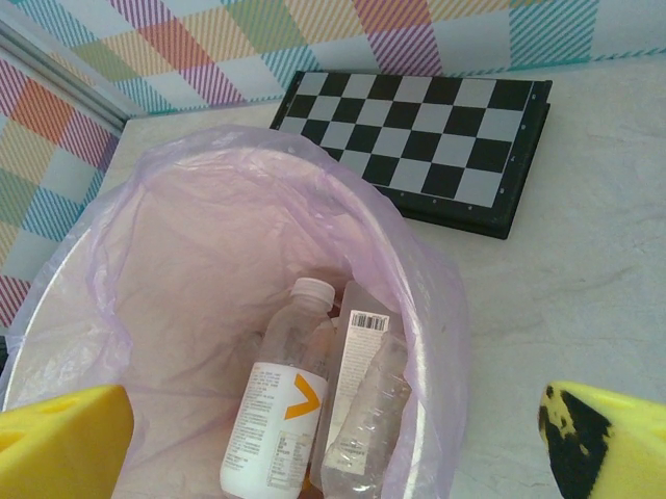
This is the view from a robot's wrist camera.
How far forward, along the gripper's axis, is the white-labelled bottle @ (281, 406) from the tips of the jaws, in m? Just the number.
0.166
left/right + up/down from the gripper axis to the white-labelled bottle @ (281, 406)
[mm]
left: 39 and down: 179
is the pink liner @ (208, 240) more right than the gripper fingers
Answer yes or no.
No
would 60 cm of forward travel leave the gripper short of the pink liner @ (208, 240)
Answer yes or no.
No
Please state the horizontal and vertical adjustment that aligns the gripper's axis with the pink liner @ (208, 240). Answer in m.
left: 0.097 and down: 0.063
